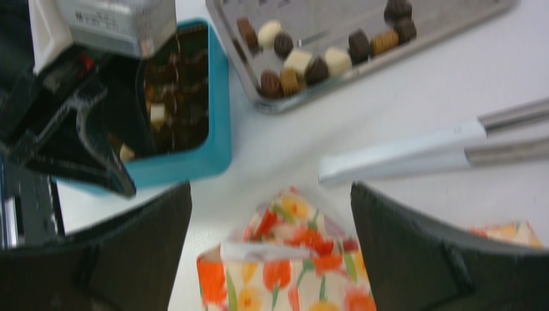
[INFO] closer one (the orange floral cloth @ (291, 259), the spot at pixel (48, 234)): orange floral cloth @ (291, 259)
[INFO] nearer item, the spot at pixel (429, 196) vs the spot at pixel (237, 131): spot at pixel (429, 196)
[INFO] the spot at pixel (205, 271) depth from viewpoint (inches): 9.1
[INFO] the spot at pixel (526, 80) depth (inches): 11.4
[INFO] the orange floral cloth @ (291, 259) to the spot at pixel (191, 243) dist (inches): 4.5
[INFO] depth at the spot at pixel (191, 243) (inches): 11.2
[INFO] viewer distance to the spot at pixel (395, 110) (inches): 11.9
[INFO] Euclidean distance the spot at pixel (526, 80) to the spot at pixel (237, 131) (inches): 12.3
